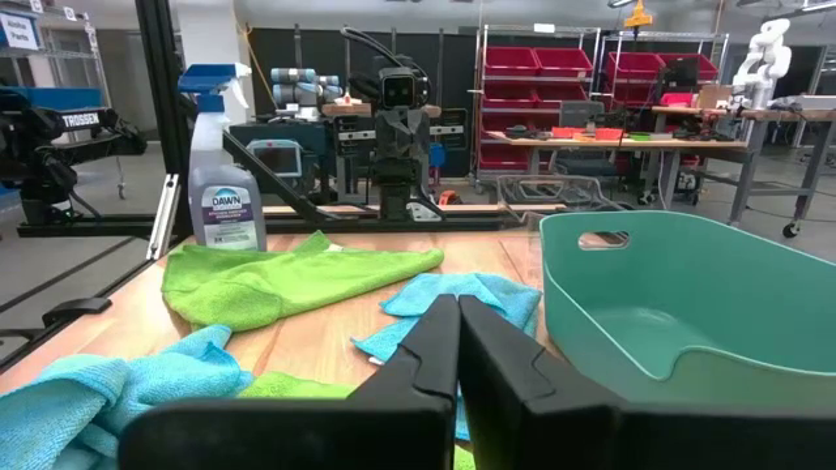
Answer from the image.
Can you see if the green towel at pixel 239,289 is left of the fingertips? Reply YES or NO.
YES
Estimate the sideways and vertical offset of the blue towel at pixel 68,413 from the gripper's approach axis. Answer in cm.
Aligning the claw with the blue towel at pixel 68,413 in the gripper's frame takes 21 centimetres to the left and 12 centimetres down.
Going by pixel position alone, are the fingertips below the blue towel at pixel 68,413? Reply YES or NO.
NO.
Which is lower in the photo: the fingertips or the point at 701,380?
In the photo, the point at 701,380 appears lower than the fingertips.
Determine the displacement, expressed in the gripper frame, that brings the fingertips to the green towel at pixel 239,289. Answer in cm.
It's 20 centimetres to the left, 15 centimetres down and 30 centimetres forward.
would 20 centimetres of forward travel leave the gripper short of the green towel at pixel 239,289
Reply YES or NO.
YES
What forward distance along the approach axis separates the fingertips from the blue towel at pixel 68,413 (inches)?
Around 3 inches to go.
